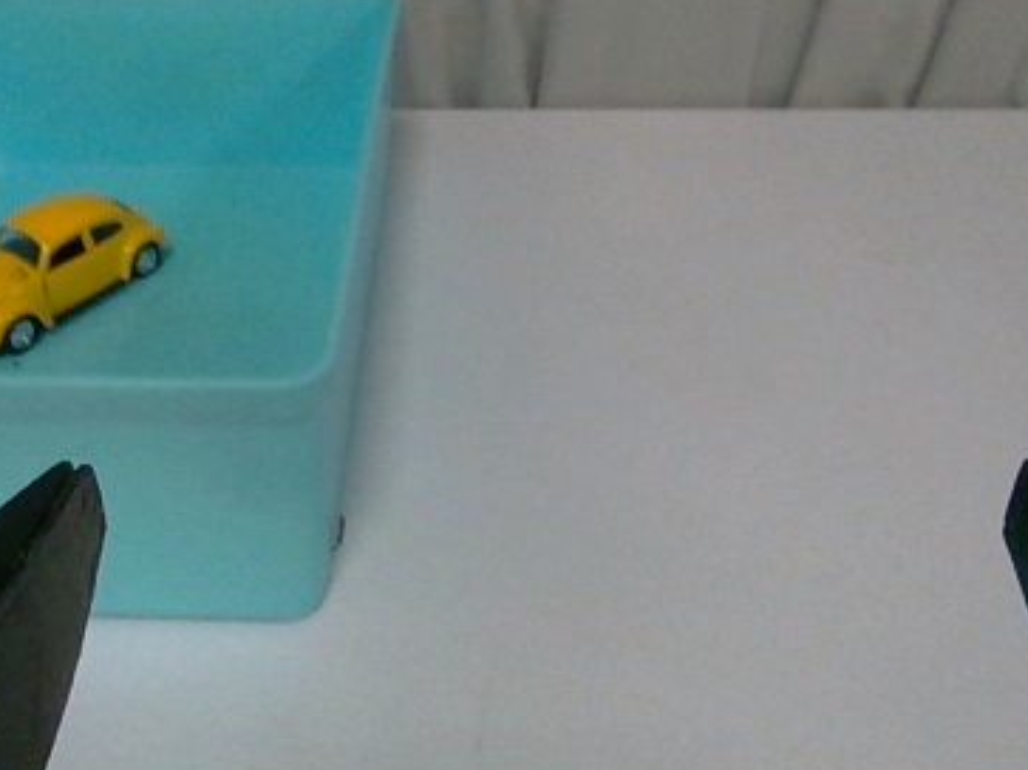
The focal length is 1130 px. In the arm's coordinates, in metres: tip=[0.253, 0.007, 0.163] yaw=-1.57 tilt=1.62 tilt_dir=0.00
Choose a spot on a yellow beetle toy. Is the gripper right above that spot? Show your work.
Yellow beetle toy: at (46, 270)
Where the gripper would land: below the image
Gap right in the image ≈ -0.166 m
Gap up in the image ≈ 0.332 m
Image right, in the arm's axes = (cos(yaw), sin(yaw)) = (cos(-1.57), sin(-1.57)) = (0.001, -1.000)
Image up, in the arm's axes = (-sin(yaw), cos(yaw)) = (1.000, 0.001)
Move = gap right × image right + gap up × image up = -0.166 × (0.001, -1.000) + 0.332 × (1.000, 0.001) = (0.332, 0.166) m
Target = tip + move = (0.253, 0.007) + (0.332, 0.166) = (0.585, 0.173) m
Length of the move = √(0.332² + 0.166²) = 0.371 m
Lined up (within 0.02 m)? 0.371 ≥ 0.02, so no
